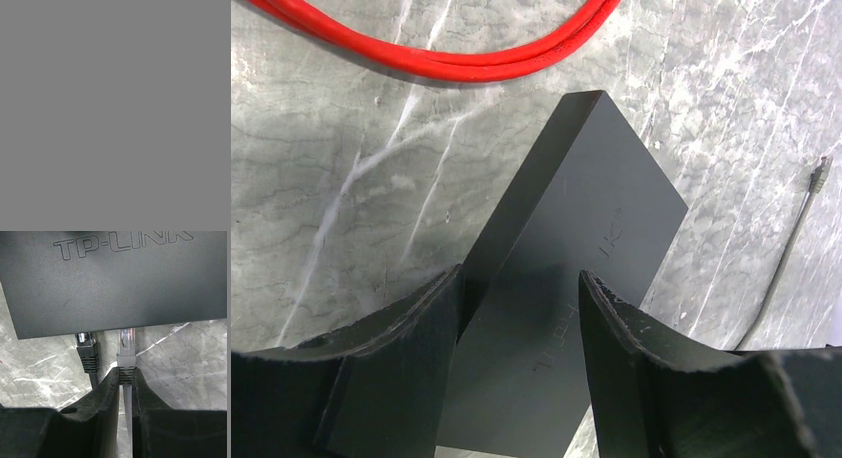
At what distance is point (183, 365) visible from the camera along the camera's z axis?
0.15 m

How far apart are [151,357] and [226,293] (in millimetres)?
68

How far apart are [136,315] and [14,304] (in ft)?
0.26

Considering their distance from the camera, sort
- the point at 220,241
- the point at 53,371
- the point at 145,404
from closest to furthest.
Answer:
the point at 145,404 → the point at 220,241 → the point at 53,371

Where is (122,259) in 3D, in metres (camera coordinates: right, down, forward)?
(0.005, -0.048, 0.117)

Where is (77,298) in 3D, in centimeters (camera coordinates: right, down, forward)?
(-2.2, -2.8, 13.0)

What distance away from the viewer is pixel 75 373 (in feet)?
0.57

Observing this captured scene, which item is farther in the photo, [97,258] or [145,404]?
[97,258]

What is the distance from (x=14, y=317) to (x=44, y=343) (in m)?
0.04

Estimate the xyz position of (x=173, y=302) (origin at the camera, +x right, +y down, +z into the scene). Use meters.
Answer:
(0.035, -0.024, 0.118)

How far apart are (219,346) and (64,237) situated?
4.86 inches

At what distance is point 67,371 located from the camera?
0.18 meters

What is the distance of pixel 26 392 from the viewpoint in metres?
0.19

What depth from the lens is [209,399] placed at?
15.6cm

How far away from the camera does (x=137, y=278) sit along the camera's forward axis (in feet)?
0.39

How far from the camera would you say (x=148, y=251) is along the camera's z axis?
0.11 metres

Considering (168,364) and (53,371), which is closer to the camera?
(168,364)

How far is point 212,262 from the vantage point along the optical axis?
0.353 feet

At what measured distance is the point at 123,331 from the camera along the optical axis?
13.9 cm

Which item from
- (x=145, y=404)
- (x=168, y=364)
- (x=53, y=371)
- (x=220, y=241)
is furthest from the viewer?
(x=53, y=371)

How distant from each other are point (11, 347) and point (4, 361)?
0.02 m
